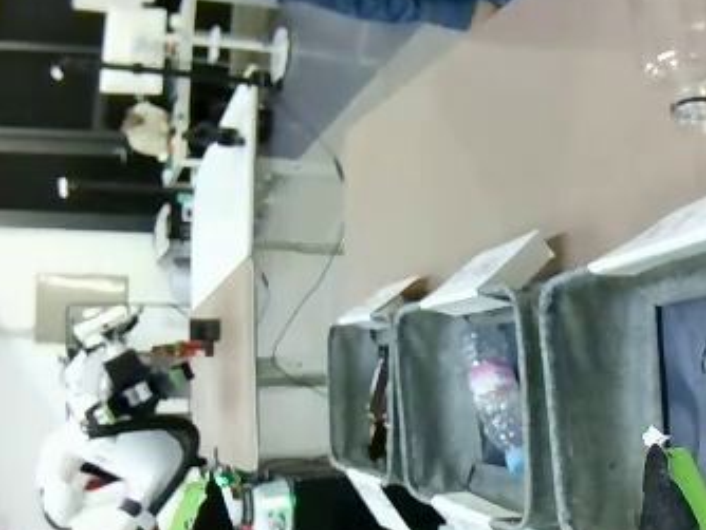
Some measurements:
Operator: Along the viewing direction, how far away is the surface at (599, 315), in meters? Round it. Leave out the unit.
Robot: 0.57
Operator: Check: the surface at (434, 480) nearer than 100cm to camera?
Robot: Yes
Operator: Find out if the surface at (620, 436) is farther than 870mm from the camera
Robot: No
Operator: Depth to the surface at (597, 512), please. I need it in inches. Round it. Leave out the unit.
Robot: 21
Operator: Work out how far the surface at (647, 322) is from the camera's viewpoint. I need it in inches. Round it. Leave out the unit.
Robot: 22
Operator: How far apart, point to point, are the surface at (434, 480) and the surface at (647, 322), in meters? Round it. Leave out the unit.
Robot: 0.33
